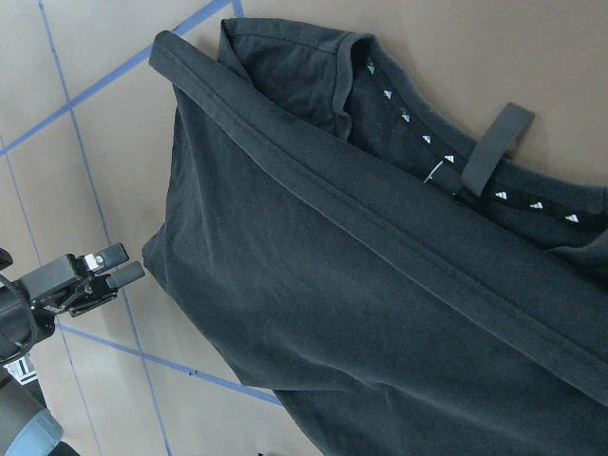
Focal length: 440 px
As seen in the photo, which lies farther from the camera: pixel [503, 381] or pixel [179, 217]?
pixel [179, 217]
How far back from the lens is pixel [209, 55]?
roughly 403 millimeters
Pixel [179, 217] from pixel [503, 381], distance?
roughly 355 millimeters
